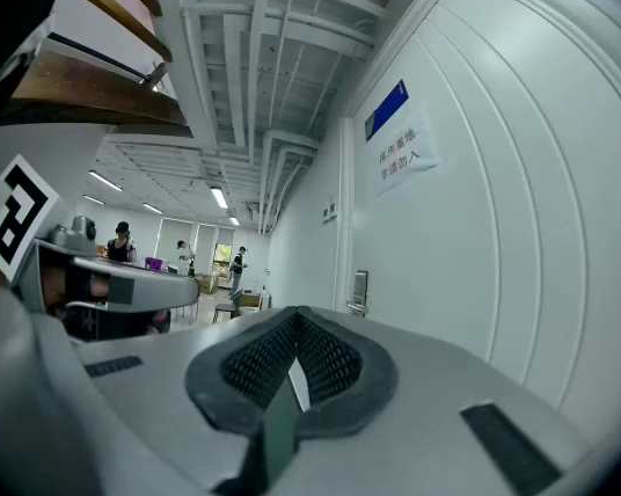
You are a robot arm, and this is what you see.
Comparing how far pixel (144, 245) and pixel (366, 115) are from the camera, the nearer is pixel (366, 115).
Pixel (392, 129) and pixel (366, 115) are 10.8 in apart.
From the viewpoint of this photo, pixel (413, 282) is 17.0 in away.
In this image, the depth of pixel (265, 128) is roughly 61.9 in.
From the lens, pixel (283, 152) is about 62.5 in away.
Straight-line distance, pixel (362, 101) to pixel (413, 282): 36.5 in.
